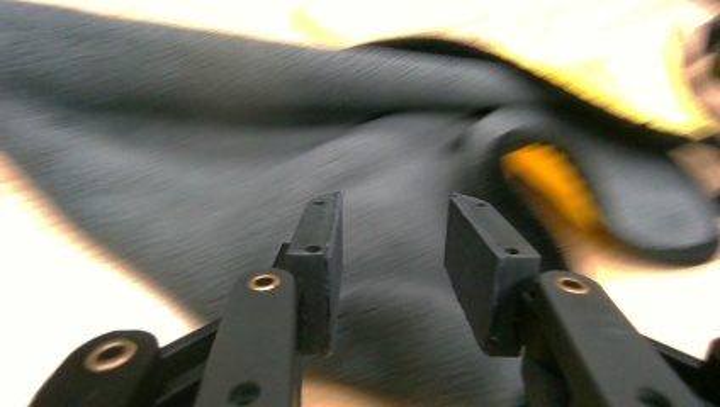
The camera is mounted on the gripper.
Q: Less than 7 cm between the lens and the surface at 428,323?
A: No
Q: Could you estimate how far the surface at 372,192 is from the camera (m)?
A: It's about 0.180 m away.
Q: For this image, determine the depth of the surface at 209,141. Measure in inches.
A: The depth is 7.4 in.
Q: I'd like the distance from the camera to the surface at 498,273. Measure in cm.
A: Close to 7.5 cm.
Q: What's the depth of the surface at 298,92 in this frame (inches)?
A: Approximately 7.7 in.
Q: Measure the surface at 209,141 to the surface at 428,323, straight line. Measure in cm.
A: roughly 13.7 cm
